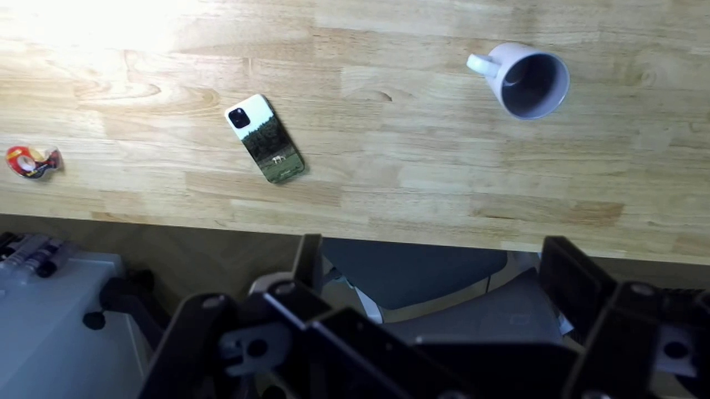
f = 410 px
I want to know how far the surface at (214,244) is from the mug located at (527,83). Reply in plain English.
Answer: In the real scene, the surface at (214,244) and the mug located at (527,83) are separated by 1.400 metres, point to point.
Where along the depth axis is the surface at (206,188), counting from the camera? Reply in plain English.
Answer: The camera is separated from the surface at (206,188) by 0.745 metres.
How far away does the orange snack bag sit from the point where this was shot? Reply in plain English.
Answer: No orange snack bag in view, so I can't say.
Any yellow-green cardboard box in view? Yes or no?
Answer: No
